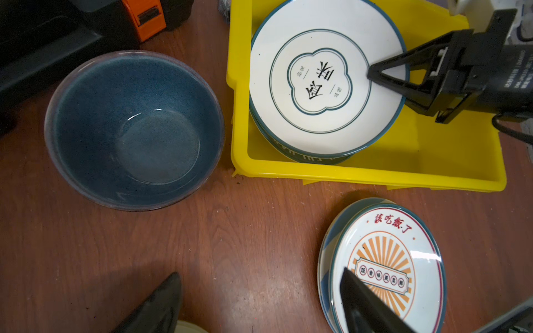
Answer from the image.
For the yellow bin seen at x=426, y=154 and the white green-rimmed plate seen at x=319, y=108, the object closer to the fingertips of the gripper is the white green-rimmed plate.
Relative to the blue bowl seen at x=134, y=120, the gripper is on the right.
toward the yellow bin seen at x=426, y=154, the camera-relative depth direction for the blue bowl seen at x=134, y=120: farther
